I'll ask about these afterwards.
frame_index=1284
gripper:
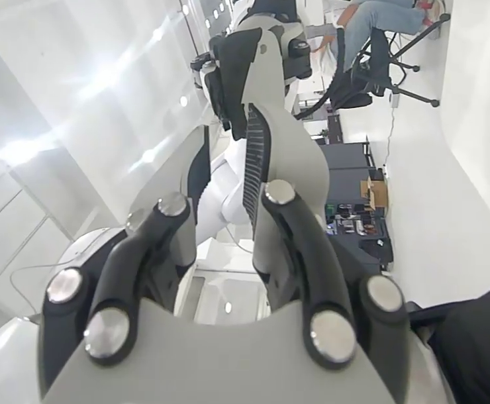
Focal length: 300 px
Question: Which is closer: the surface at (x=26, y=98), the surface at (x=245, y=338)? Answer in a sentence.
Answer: Out of the surface at (x=26, y=98) and the surface at (x=245, y=338), closest to the camera is the surface at (x=245, y=338).

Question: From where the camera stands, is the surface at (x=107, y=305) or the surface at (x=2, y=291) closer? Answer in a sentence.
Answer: Depth-wise, of the surface at (x=107, y=305) and the surface at (x=2, y=291), the nearer is the surface at (x=107, y=305).

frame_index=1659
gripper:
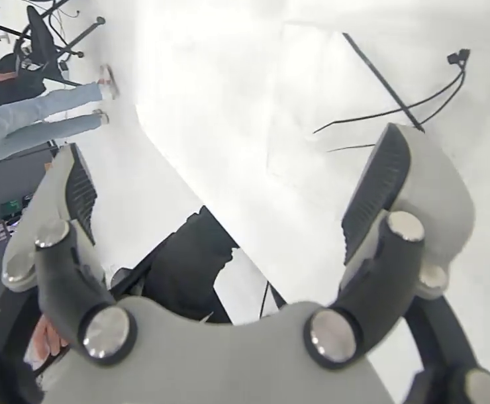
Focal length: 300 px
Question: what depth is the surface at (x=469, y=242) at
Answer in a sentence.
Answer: Judging by eye, the surface at (x=469, y=242) is 16.0 centimetres from the camera.

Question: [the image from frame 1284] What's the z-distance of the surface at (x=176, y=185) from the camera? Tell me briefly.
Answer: The depth of the surface at (x=176, y=185) is 9.8 centimetres.

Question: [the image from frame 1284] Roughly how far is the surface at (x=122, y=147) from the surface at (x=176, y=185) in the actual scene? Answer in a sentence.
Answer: Measured in 3D, the distance from the surface at (x=122, y=147) to the surface at (x=176, y=185) is 556.7 centimetres.

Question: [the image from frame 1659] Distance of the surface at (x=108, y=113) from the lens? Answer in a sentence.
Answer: In camera coordinates, the surface at (x=108, y=113) has a depth of 248.1 centimetres.

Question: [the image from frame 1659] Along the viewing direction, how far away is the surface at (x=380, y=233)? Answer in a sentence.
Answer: The distance between the lens and the surface at (x=380, y=233) is 8.0 centimetres.

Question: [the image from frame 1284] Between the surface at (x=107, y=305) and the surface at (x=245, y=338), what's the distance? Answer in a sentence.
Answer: Between the surface at (x=107, y=305) and the surface at (x=245, y=338), the distance is 3.0 centimetres.

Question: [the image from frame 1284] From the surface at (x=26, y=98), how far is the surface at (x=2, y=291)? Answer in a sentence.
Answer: The surface at (x=26, y=98) and the surface at (x=2, y=291) are 272.4 centimetres apart.

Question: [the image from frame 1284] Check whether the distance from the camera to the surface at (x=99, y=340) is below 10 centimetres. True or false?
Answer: true

